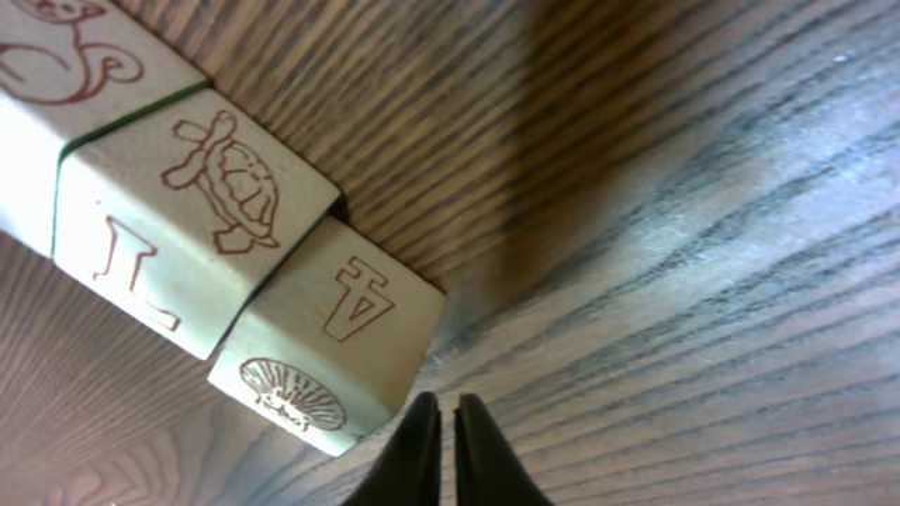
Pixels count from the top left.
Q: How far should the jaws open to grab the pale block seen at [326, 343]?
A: 0.029 m.
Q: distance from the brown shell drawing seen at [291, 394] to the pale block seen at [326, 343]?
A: 0.013 m.
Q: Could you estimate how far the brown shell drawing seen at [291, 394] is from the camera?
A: 0.079 m.
